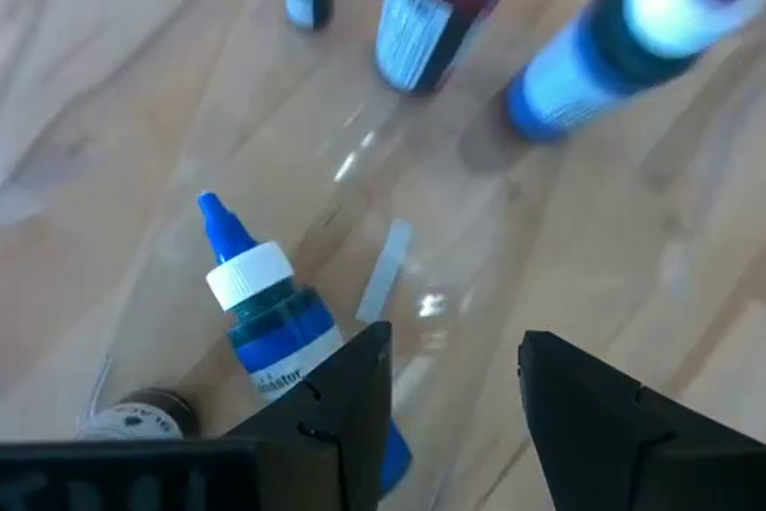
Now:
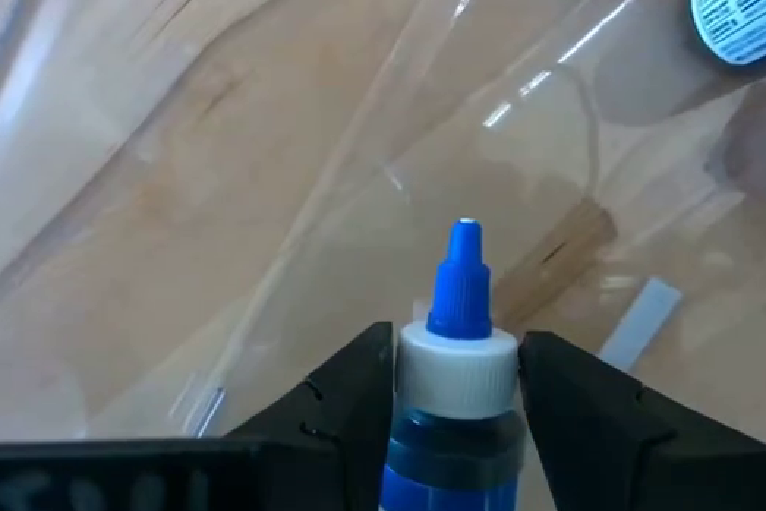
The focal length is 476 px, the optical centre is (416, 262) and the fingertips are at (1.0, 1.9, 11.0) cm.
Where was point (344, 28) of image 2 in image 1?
[164, 94]
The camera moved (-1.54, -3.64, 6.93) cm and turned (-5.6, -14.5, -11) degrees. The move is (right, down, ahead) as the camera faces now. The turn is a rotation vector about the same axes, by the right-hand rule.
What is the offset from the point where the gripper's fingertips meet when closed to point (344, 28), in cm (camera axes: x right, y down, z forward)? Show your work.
Same point in image 1: (164, 94)
Lens distortion: small, but the shift is too small to rely on once the turn is undone
Depth ≈ 12.0 cm
Right of the camera = (x − centre x) × depth / focal length = (344 − 416) × 12.0 / 476 = -1.8 cm
Down from the camera = (y − centre y) × depth / focal length = (28 − 262) × 12.0 / 476 = -5.9 cm
Offset = (right, down, depth) − fingertips = (-1.8, -5.9, 12.0) − (1.0, 1.9, 11.0) = (-2.8, -7.8, 1.0) cm
Between the fingers? no
